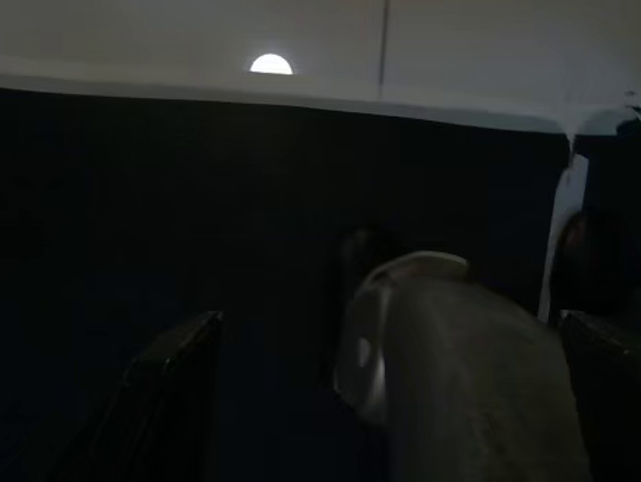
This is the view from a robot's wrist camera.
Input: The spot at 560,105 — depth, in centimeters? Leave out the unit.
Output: 62.7
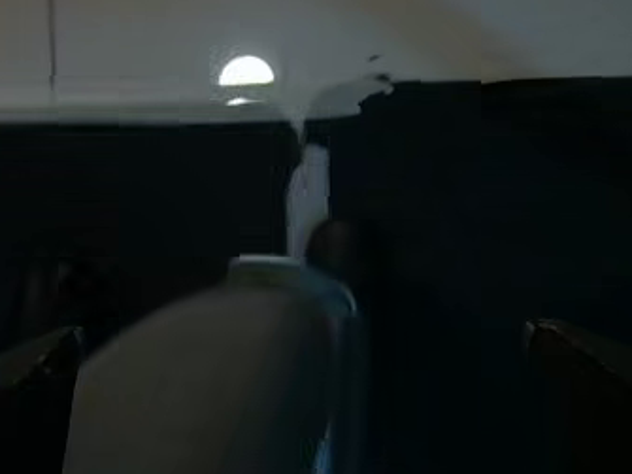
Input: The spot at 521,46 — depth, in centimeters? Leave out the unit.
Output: 62.1
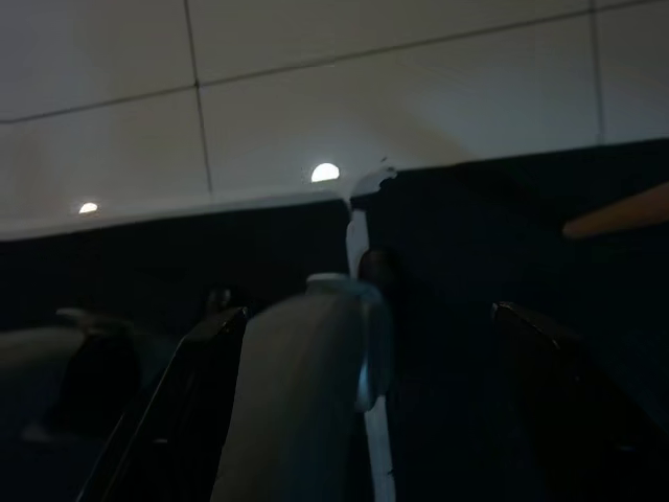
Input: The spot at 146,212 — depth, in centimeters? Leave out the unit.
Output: 70.3
